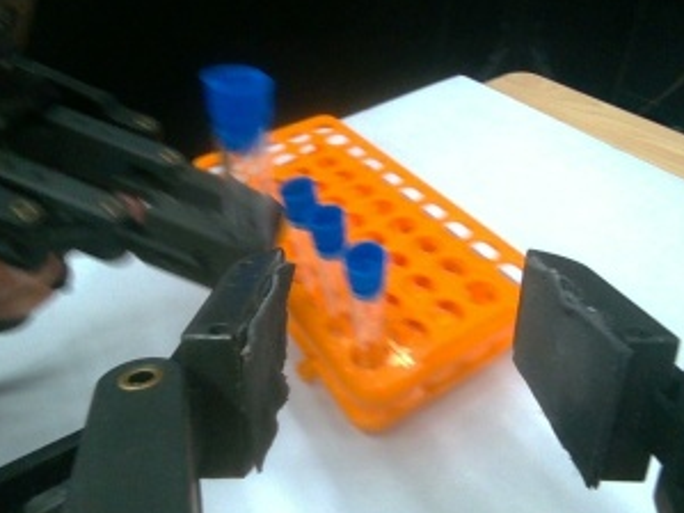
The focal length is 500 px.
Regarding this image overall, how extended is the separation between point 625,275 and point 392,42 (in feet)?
3.701

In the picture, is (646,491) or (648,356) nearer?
(648,356)

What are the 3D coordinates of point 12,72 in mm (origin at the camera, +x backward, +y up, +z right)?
(-180, 66, -118)

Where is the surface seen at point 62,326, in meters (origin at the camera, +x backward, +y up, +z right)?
(-0.329, -0.046, -0.184)

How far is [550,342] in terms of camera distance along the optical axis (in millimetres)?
88

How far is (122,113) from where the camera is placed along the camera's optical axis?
0.188 meters

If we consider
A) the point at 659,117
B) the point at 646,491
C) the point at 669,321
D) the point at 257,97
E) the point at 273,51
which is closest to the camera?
the point at 257,97

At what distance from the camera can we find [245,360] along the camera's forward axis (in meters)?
0.070

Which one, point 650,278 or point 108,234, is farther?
point 650,278

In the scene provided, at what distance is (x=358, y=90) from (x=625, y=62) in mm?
712

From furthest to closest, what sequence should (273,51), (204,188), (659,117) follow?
1. (659,117)
2. (273,51)
3. (204,188)

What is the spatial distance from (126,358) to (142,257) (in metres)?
0.173

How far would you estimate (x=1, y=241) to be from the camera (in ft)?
0.463

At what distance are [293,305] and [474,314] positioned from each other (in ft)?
0.300

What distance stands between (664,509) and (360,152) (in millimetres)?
333

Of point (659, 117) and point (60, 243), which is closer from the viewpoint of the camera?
point (60, 243)

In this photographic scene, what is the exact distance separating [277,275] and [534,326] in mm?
50

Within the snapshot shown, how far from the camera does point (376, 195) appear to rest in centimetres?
32.1

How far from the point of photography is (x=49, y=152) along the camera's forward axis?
17.8 centimetres

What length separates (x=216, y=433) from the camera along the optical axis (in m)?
0.072

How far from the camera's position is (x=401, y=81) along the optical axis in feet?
4.488

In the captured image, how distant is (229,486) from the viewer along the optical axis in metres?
0.240

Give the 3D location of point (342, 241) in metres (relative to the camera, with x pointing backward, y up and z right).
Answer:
(-0.200, 0.006, 0.000)
